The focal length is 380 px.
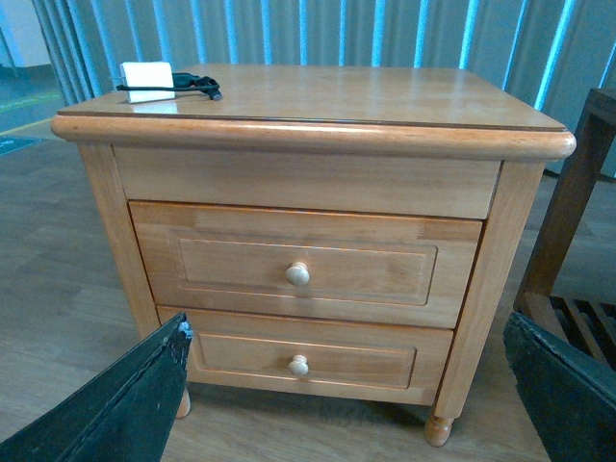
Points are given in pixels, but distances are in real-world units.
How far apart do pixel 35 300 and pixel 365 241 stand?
2.852 ft

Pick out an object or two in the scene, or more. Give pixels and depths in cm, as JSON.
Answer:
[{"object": "round pale knob", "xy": [296, 274], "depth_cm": 41.0}]

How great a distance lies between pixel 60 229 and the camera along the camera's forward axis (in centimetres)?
118.1

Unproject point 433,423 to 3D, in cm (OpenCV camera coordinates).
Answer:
(18.7, 28.0, 56.8)

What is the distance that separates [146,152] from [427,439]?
57.1cm

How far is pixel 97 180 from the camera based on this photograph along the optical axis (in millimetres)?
388

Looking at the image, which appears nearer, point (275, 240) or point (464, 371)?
point (275, 240)

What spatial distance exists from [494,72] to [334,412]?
1.368m

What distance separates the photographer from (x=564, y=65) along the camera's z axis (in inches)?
54.16

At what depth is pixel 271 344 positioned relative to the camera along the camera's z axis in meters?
0.499

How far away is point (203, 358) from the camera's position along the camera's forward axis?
53.2cm

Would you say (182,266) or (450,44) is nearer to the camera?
(182,266)

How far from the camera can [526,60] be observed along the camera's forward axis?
4.580ft

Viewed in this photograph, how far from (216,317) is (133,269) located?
0.114m

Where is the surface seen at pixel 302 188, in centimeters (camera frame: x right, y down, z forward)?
(-0.5, -4.6, 37.2)

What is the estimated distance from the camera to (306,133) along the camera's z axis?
0.331 meters

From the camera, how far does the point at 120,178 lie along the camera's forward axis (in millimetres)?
386

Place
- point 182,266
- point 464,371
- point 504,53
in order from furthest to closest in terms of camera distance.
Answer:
point 504,53, point 464,371, point 182,266
